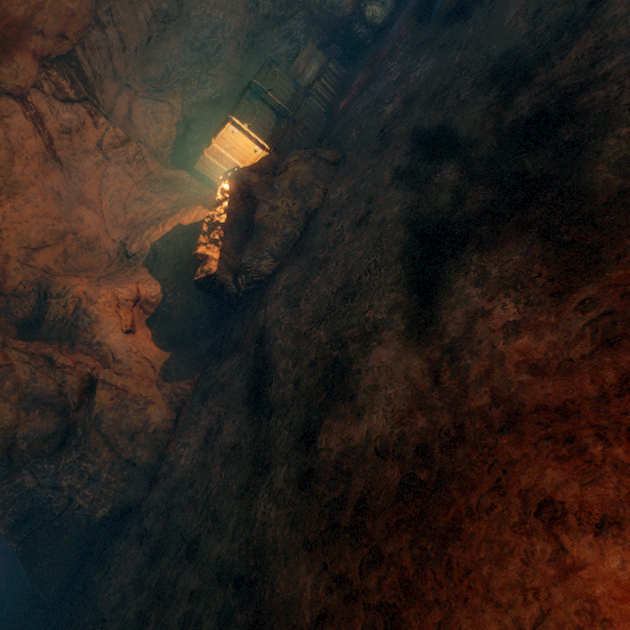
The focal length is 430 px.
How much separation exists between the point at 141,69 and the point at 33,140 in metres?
3.75

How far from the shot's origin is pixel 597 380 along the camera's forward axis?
2.23m

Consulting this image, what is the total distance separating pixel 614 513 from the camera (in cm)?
186

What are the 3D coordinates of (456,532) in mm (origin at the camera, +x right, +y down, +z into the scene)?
(779, 1202, 2370)

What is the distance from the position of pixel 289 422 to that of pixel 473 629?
2.43m

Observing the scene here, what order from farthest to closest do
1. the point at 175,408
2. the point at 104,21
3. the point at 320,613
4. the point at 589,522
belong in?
1. the point at 104,21
2. the point at 175,408
3. the point at 320,613
4. the point at 589,522

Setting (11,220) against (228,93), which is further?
(228,93)

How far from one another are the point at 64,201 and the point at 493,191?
336 inches

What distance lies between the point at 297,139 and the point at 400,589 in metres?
8.37

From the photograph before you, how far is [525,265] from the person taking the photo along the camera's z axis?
3.04m

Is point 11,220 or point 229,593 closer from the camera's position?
point 229,593

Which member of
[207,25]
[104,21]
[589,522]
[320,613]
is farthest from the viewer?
[207,25]

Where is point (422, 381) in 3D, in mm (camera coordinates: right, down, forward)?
(806, 501, 3211)

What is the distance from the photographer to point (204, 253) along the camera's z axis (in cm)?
775

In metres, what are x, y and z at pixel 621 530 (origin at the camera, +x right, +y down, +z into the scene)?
(1.29, 0.91, 1.81)

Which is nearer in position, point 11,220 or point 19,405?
point 19,405

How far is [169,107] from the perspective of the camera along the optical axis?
10.4 metres

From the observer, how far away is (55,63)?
8.02 metres

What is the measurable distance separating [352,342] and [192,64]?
9.76 m

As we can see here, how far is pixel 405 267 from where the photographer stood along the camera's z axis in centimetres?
415

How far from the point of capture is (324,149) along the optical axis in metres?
7.79

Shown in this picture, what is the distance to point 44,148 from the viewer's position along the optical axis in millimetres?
8248

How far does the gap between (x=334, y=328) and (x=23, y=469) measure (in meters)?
5.84
